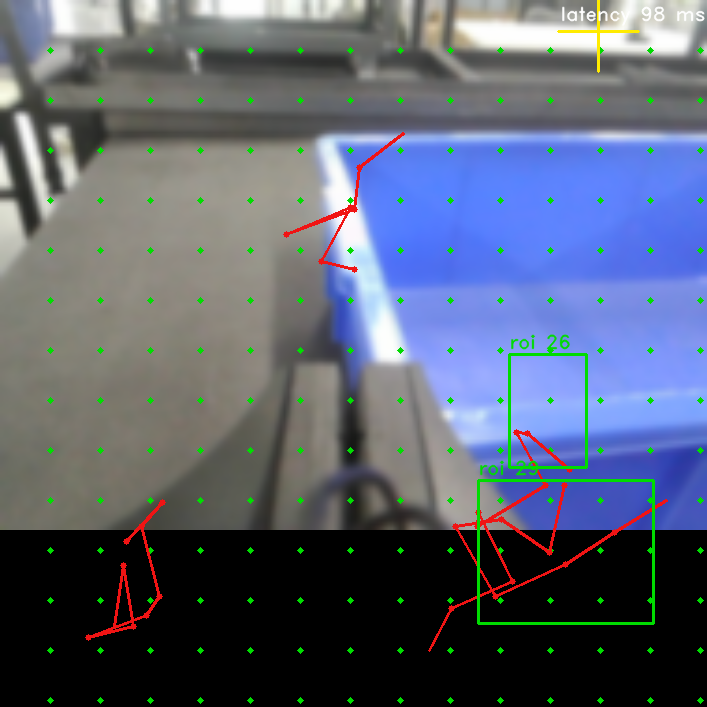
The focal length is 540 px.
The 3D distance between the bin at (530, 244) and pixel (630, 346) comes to 134 mm.
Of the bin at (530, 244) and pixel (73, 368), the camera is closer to pixel (73, 368).
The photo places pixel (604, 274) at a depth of 598 mm.
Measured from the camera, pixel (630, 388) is 459 mm away.
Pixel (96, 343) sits 510 mm from the camera.
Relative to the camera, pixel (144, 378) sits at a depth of 472 mm.
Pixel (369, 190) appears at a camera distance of 527 mm.
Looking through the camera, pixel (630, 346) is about 504 mm away.
